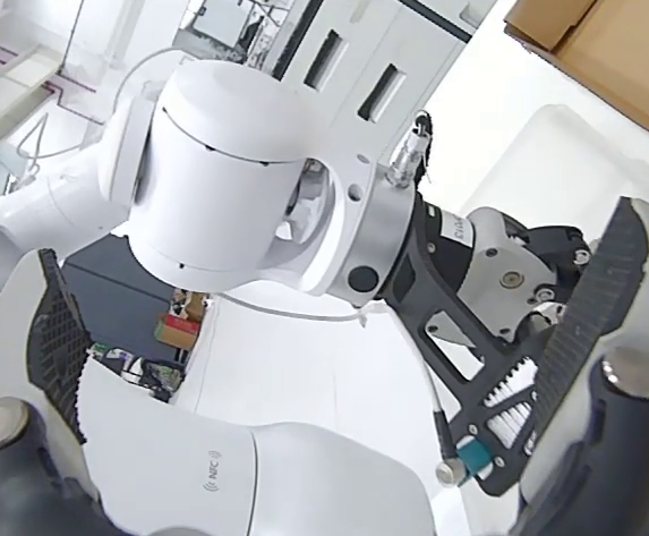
[request] I want to know how far the surface at [633, 33] is from the camera. I need it in cm. Answer in a sentence.
[reply] The picture puts the surface at [633, 33] at a depth of 46.9 cm.
[request] What depth does the camera see the surface at [505, 366] at (cm)? Answer in a sentence.
[reply] Measured from the camera, the surface at [505, 366] is 20.4 cm away.
[request] Work out how far the surface at [581, 162] is from the camera's viewpoint. I need it in cm. Tell me briefly.
[reply] The depth of the surface at [581, 162] is 40.5 cm.
[request] Depth difference? the surface at [352, 93] vs. the surface at [613, 426]. I need it in cm. Answer in a sentence.
[reply] From the viewpoint, the surface at [352, 93] is farther than the surface at [613, 426] by approximately 95.4 cm.
[request] Say the depth of the surface at [429, 74]. I need it in cm. Answer in a sentence.
[reply] The surface at [429, 74] has a depth from the camera of 101.8 cm.
[request] does the surface at [353, 352] exceed 200 cm in distance from the camera
Answer yes or no.
[reply] yes
